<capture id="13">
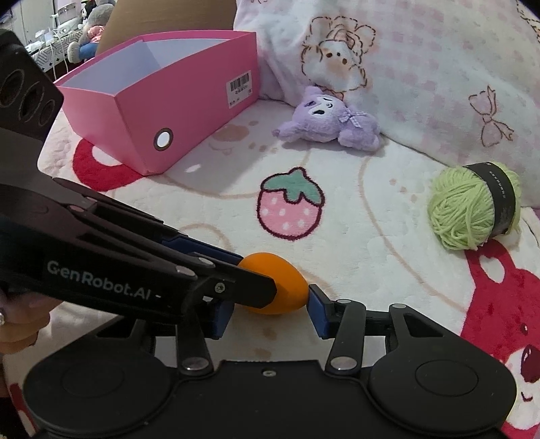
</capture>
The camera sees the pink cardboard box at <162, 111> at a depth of 8.4 inches.
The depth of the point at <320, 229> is 8.3 inches.
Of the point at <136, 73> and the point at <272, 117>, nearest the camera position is the point at <272, 117>.
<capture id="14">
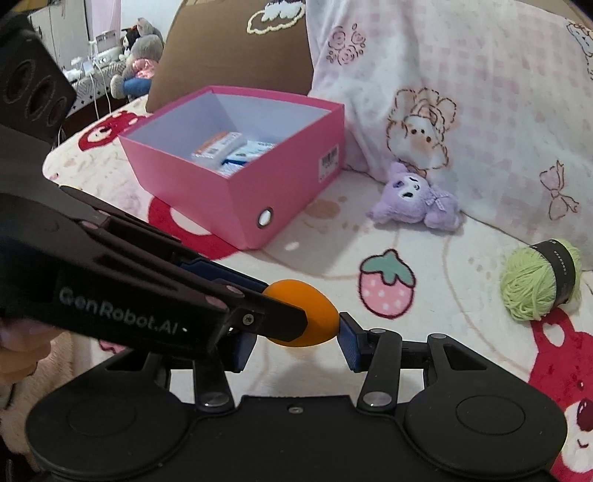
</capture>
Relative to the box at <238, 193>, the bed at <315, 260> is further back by 2.3 inches.
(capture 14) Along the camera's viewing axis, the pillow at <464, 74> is 10.2 inches out.
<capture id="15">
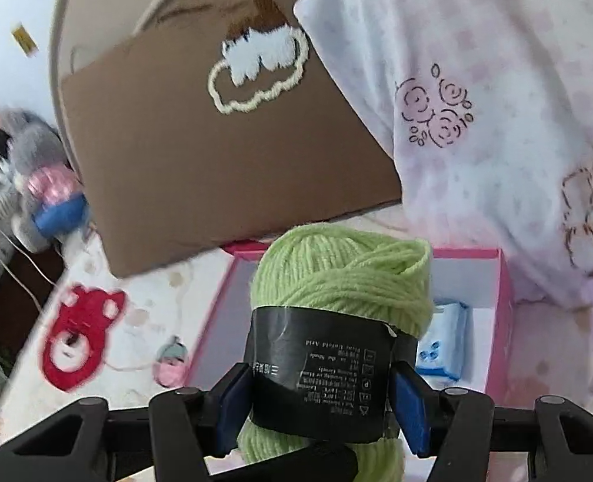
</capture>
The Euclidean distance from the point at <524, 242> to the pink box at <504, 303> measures 2.5 inches.
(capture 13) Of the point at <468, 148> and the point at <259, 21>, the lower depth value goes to the point at <468, 148>.
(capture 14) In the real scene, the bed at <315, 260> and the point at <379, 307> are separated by 3.5 inches, point to point.
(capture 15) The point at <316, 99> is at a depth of 17.9 inches.
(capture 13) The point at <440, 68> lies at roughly 7.8 inches from the camera.
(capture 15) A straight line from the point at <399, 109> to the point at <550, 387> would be 11.4 inches long.
